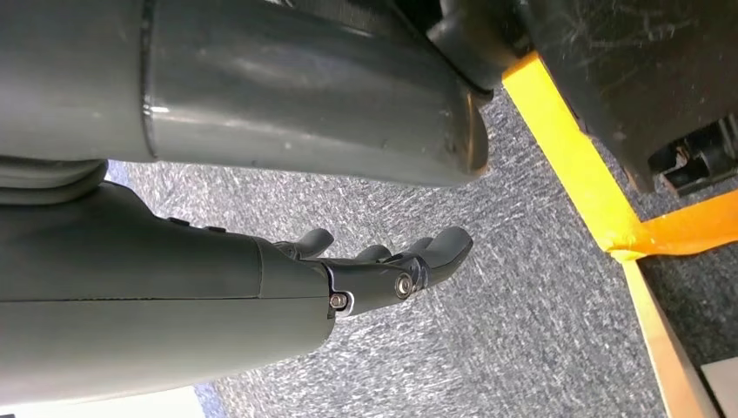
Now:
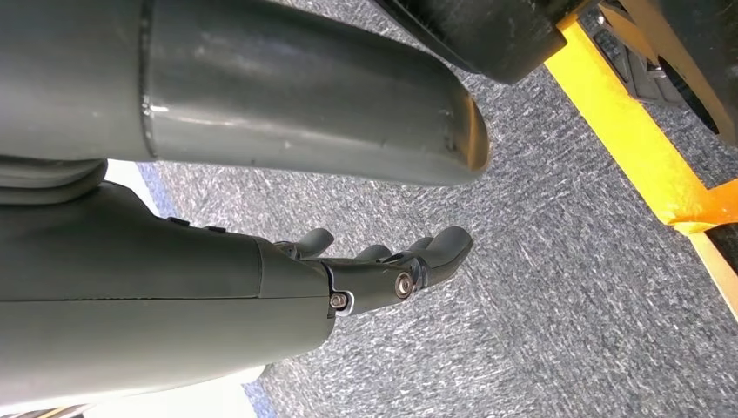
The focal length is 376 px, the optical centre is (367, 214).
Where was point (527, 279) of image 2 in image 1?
[479, 293]
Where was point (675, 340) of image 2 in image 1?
[606, 357]
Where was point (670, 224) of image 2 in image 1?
[608, 251]
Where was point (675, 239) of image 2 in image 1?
[611, 265]
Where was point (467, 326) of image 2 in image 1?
[421, 335]
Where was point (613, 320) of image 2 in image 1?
[553, 337]
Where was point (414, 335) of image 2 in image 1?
[370, 342]
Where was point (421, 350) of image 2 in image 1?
[375, 356]
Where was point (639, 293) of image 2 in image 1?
[577, 313]
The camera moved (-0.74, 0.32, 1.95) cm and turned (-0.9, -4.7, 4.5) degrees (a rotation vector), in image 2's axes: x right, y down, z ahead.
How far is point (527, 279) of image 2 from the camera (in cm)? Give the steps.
In image 1: (479, 293)
Lens distortion: small
Without the rotation = (479, 293) rotated by (0.9, 4.7, -4.5) degrees = (519, 279)
Parallax in x = 519 - 527 = -8 px, too small to triangulate
Depth ≈ 66.6 cm
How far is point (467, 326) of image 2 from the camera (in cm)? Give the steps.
In image 1: (421, 335)
Lens distortion: small
Without the rotation = (421, 335) rotated by (0.9, 4.7, -4.5) degrees = (462, 325)
Parallax in x = 462 - 467 = -5 px, too small to triangulate
Depth ≈ 75.2 cm
